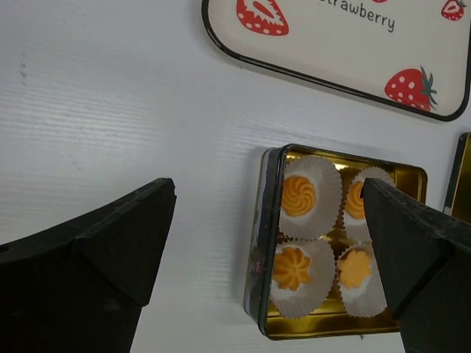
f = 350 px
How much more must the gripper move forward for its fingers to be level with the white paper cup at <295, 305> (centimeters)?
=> 1.0 cm
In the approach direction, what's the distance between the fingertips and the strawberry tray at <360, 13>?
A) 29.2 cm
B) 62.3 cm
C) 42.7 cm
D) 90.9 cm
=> A) 29.2 cm
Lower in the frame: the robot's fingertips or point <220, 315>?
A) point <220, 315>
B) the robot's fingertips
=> A) point <220, 315>
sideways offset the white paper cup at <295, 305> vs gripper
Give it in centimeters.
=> Right 2.0 cm
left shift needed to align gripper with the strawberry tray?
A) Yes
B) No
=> B) No
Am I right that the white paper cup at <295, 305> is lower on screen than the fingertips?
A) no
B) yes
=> B) yes
